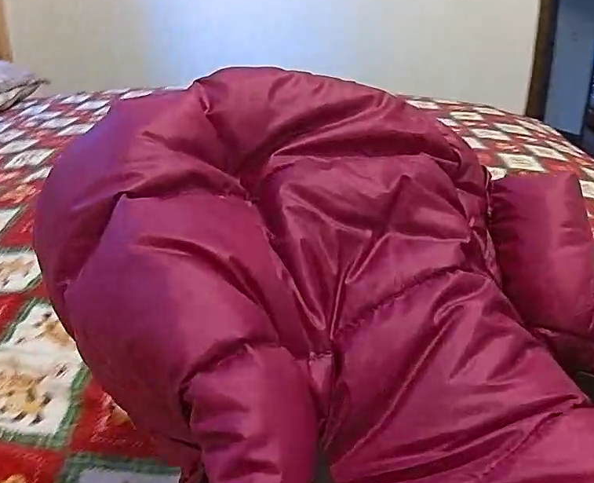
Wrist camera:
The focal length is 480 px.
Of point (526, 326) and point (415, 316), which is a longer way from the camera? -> point (526, 326)
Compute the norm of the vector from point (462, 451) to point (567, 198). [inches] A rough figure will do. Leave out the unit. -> 5
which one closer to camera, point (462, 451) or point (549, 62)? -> point (462, 451)
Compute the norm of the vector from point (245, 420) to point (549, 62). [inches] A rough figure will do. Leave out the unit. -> 178
